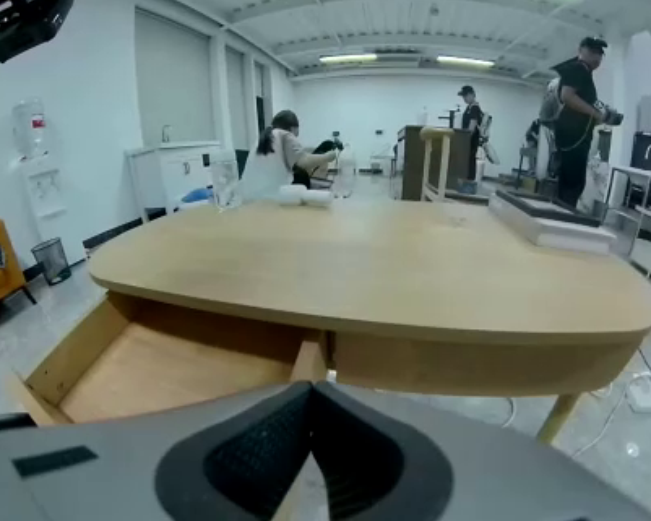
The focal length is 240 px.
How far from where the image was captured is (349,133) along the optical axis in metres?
5.514

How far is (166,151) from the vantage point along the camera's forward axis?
6.366 feet

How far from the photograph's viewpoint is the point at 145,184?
204.0 cm

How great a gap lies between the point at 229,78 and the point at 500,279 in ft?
16.454

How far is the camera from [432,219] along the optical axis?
456mm

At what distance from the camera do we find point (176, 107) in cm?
271.0

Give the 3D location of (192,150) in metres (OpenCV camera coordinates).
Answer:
(-1.403, -1.178, 2.278)

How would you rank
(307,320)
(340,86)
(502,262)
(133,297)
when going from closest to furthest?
(307,320)
(502,262)
(133,297)
(340,86)

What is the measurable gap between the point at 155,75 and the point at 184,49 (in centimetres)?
74.9

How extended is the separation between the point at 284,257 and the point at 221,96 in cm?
422.5

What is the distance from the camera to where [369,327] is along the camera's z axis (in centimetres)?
19.4

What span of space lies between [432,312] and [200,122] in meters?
4.211

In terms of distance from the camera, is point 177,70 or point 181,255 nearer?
point 181,255

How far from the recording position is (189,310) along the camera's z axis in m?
0.363

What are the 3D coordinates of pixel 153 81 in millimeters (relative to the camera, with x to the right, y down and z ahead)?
(-2109, -2230, 2245)

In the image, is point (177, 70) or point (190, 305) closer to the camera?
point (190, 305)

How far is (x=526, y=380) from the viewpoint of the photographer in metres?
0.218

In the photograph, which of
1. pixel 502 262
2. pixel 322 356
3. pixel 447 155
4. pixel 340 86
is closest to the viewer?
pixel 322 356

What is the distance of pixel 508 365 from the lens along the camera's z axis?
0.701 ft

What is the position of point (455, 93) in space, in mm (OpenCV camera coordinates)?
(2961, -3773, 4590)

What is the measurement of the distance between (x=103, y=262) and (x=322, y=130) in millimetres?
6217

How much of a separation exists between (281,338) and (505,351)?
26.2cm

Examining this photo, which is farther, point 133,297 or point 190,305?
point 133,297
